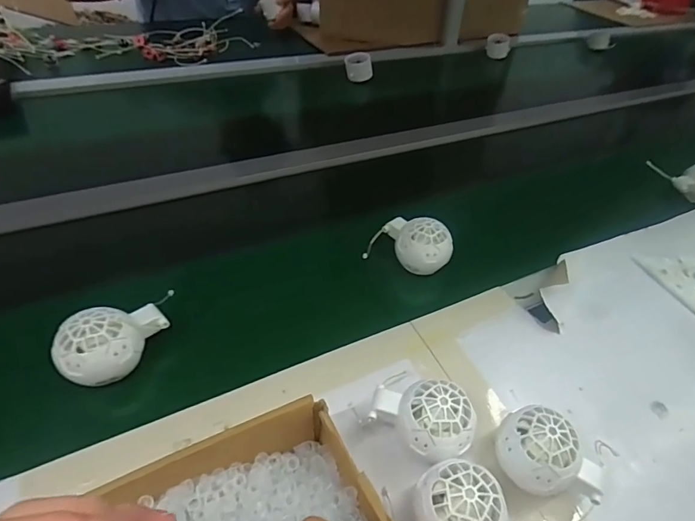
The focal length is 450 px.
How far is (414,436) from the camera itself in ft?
1.093

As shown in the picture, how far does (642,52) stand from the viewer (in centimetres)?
144.0

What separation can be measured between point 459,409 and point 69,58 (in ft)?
2.991

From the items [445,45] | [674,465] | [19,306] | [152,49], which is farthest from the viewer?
[445,45]

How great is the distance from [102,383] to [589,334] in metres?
0.453

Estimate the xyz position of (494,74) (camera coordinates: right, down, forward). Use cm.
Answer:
(35.8, -44.9, 105.2)

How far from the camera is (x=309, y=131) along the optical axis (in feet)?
3.973

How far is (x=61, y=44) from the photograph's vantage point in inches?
34.69

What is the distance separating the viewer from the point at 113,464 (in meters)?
0.355

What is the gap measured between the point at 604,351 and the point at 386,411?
24.0 centimetres

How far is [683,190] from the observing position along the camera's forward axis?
62.4cm

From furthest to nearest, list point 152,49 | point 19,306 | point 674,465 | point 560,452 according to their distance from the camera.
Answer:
1. point 152,49
2. point 19,306
3. point 674,465
4. point 560,452

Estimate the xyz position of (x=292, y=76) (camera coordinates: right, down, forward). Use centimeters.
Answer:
(-14.1, -49.3, 122.1)

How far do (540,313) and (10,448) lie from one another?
30.88 inches

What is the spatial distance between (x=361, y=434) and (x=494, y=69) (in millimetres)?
960

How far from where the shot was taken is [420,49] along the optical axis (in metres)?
1.007

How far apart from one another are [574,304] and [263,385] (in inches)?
12.54

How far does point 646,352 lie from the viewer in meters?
0.424

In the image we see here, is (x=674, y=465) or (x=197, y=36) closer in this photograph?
(x=674, y=465)

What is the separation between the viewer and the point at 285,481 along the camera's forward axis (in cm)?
31.1

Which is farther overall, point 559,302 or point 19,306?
point 19,306

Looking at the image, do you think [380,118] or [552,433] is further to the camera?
[380,118]

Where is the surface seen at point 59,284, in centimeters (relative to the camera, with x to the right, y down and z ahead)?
(-38.3, 3.2, 64.9)
